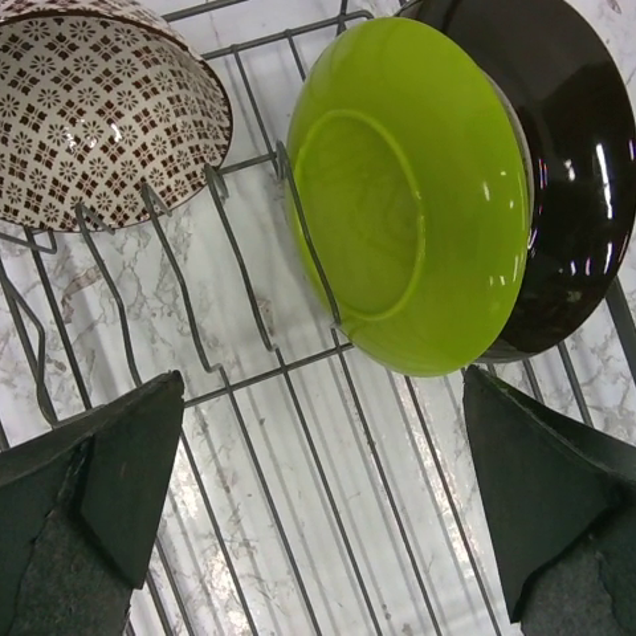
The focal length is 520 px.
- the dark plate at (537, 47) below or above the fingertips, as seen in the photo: above
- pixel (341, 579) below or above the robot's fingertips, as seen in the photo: below
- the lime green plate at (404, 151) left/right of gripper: right
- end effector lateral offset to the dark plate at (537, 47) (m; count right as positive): +0.071
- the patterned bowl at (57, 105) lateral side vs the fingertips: left
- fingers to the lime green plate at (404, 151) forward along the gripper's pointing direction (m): 0.081
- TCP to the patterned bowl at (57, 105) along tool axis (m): 0.151
